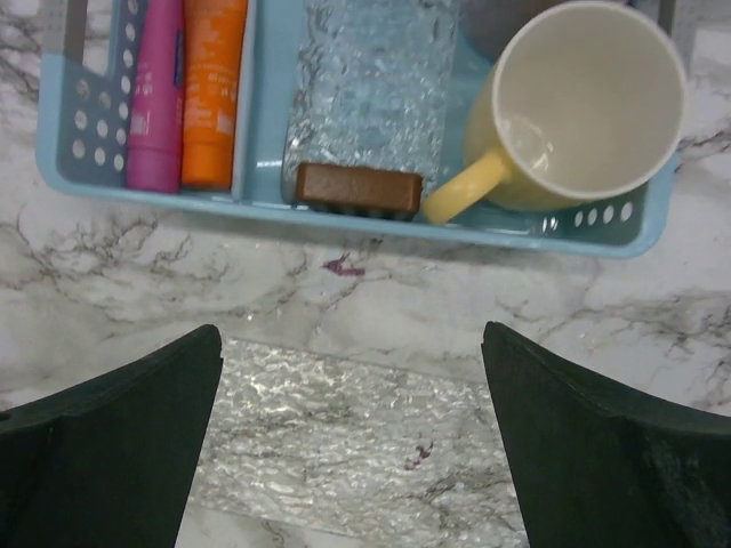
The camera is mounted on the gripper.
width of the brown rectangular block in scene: 0.9 inches
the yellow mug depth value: 9.5 inches
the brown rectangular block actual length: 2.3 inches
